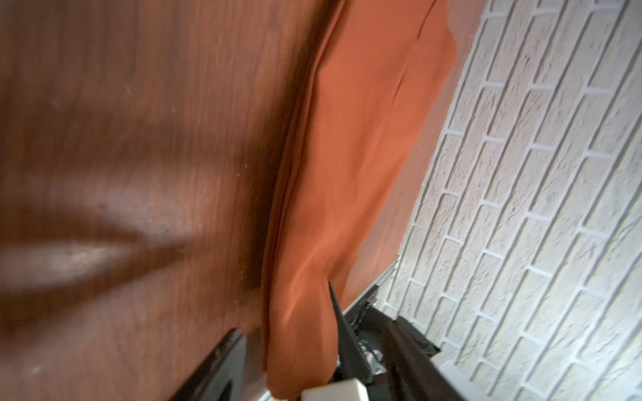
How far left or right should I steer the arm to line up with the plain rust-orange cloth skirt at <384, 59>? right 5.2 cm
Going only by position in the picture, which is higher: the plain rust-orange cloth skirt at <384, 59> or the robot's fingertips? the plain rust-orange cloth skirt at <384, 59>
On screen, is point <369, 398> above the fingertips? no
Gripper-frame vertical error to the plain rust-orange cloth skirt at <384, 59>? up 10.4 cm
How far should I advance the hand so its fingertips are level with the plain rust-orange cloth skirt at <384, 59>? 13.6 cm
